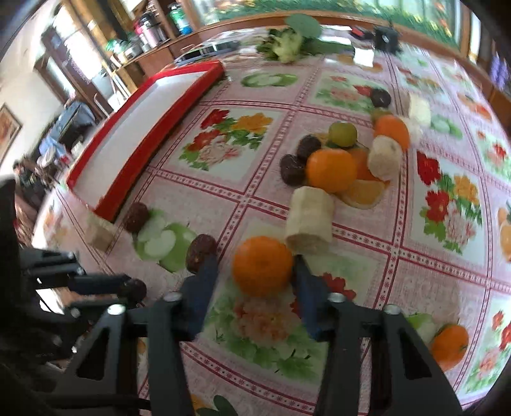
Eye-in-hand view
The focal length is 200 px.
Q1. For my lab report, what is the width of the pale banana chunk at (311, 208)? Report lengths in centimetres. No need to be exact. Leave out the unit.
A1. 3

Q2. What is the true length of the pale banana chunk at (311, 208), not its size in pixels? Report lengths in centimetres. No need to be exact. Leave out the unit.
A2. 4

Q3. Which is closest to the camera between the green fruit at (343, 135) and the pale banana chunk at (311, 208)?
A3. pale banana chunk

